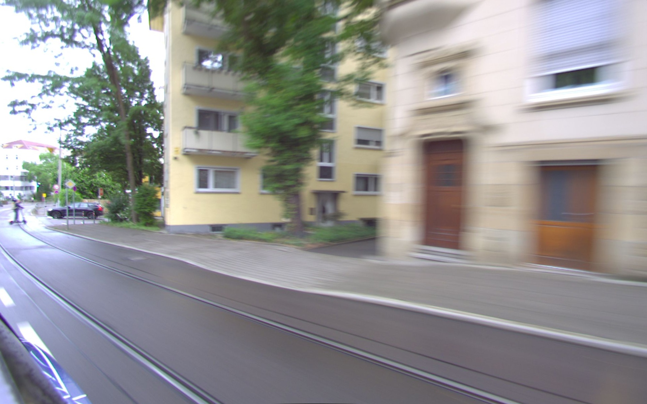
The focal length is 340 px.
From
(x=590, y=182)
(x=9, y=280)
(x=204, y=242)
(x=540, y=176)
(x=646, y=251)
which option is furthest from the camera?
(x=204, y=242)

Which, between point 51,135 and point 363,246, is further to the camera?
point 51,135

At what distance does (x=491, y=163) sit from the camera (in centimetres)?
706

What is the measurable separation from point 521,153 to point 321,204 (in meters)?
14.5

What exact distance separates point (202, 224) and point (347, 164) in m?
9.28

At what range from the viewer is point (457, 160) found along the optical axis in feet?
26.1

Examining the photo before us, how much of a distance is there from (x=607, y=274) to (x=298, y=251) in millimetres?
7526

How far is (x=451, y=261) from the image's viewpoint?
25.7 feet

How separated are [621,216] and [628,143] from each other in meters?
1.21

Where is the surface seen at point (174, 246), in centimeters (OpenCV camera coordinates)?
(-547, 168, 1273)

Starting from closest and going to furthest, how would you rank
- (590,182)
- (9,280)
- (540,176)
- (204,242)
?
(590,182) → (540,176) → (9,280) → (204,242)

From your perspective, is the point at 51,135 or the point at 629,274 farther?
the point at 51,135

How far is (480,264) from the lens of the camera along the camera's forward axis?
285 inches

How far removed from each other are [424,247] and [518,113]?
360cm

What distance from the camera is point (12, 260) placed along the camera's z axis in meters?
10.3

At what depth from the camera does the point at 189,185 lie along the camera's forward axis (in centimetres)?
1705

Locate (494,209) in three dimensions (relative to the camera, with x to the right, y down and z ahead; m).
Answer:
(3.68, 0.17, 7.00)

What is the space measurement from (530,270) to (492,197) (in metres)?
1.58

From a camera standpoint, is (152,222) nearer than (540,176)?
No

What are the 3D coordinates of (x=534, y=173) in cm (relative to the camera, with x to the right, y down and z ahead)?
(437, -54, 681)

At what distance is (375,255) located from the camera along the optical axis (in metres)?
10.2

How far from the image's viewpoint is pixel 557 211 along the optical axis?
6.66 meters

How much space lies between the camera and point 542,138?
6.49 m
